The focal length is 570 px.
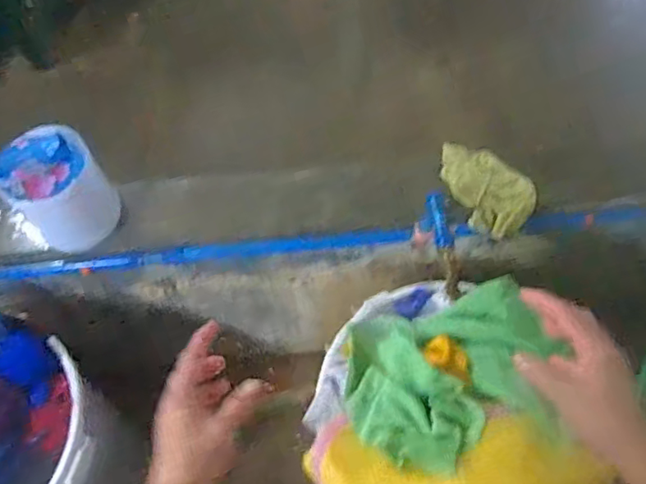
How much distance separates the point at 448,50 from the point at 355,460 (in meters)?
2.304

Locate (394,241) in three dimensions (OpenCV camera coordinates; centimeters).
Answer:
(14.0, -0.1, 111.5)

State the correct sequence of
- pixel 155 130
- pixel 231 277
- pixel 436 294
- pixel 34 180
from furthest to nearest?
pixel 155 130 > pixel 231 277 > pixel 436 294 > pixel 34 180

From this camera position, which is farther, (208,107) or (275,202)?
(208,107)

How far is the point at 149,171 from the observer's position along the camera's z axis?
2666 millimetres

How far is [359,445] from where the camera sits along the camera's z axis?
876 millimetres

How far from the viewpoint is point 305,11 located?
2629 millimetres

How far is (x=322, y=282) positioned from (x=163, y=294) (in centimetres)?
33.3

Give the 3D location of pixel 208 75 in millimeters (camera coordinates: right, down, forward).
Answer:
(-543, -792, 2674)

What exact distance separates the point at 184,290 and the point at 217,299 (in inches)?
2.92

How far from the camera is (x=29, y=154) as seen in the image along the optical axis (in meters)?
0.919

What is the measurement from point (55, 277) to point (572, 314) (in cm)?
100.5

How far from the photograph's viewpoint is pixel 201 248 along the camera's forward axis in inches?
43.85

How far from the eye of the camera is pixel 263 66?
272.3cm

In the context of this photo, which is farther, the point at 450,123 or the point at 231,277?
the point at 450,123

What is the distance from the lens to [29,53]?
2254mm

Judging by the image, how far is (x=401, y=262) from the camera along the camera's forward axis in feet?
3.765

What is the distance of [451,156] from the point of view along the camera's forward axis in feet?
3.480

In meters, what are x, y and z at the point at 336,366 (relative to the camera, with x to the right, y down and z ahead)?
(0.023, 0.207, 0.956)

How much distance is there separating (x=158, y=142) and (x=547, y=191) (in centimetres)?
186.2

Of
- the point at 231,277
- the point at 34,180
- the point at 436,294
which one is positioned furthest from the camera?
the point at 231,277

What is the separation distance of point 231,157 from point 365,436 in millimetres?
2137
